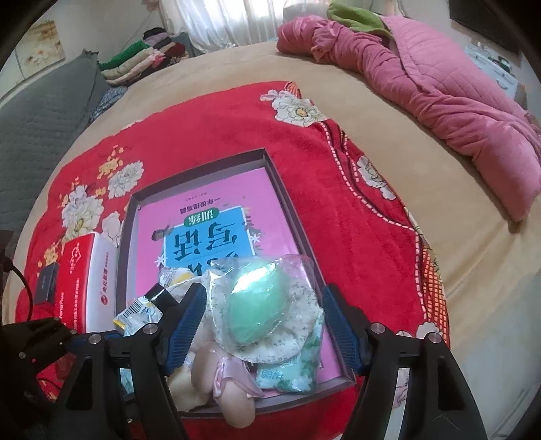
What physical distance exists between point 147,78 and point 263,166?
159.1 cm

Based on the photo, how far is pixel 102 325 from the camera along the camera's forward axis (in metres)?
0.151

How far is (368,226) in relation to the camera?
226 millimetres

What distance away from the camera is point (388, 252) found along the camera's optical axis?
8.17 inches

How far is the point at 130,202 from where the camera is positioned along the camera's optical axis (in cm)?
27.3

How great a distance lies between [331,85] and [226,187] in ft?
1.561

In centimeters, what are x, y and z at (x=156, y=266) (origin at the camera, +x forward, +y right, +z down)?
(23.9, -14.2, 4.5)

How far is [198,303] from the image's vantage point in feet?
0.341

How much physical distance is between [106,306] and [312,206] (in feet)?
0.884

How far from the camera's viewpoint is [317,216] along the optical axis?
239mm

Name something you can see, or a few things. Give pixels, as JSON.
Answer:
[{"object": "pink quilt", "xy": [440, 88]}]

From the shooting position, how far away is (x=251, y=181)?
29.0cm

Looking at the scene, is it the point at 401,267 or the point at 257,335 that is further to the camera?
the point at 401,267

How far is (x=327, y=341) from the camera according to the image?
16.7 centimetres

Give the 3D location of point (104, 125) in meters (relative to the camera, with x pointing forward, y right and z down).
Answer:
(0.657, -0.753, -0.495)

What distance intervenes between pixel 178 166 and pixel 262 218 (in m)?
0.209

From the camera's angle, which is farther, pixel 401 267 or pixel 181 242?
pixel 181 242
